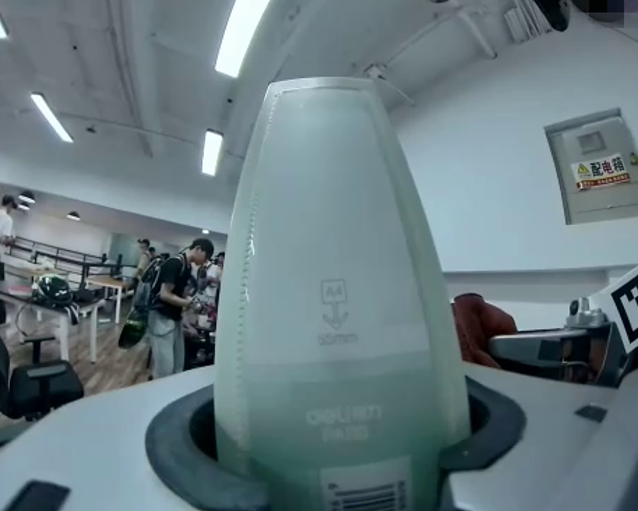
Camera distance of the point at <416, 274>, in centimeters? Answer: 6.5
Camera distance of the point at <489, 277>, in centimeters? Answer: 98.3
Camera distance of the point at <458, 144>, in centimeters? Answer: 116.8
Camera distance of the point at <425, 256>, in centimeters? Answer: 6.7
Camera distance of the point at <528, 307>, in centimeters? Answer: 77.3
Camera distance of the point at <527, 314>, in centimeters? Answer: 77.3
